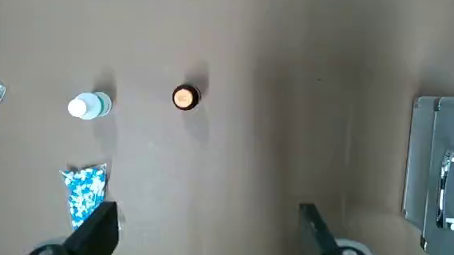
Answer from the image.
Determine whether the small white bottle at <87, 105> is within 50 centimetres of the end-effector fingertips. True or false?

true

